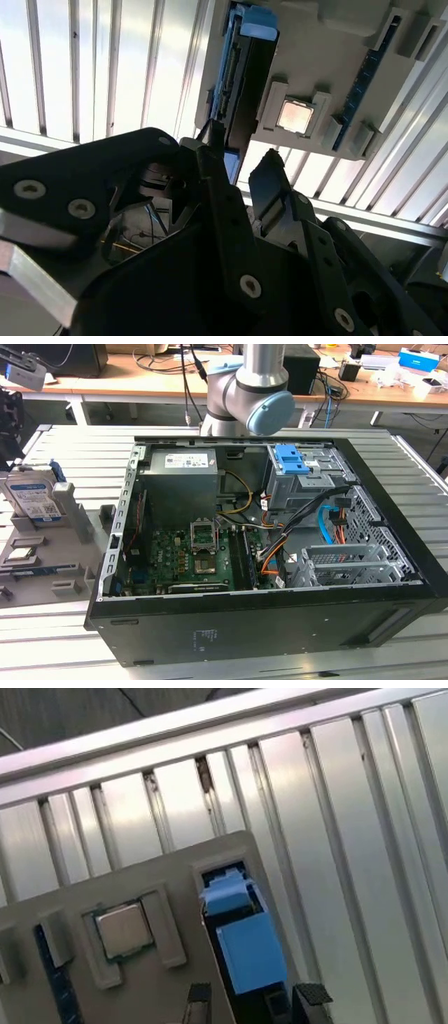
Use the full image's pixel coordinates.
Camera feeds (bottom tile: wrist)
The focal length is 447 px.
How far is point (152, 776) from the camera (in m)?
0.334
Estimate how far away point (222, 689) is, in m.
1.183
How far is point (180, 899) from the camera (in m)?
0.315
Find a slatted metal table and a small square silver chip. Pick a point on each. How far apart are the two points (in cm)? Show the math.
Slatted metal table: at (408, 839), depth ~ 33.0 cm
Small square silver chip: at (122, 929), depth ~ 30.6 cm
Difference across the image ~ 21.6 cm
Depth difference = 33.0 - 30.6 = 2.4 cm
Distance = sqrt(difference across the image**2 + depth difference**2) = sqrt(21.6**2 + 2.4**2) = 21.7 cm
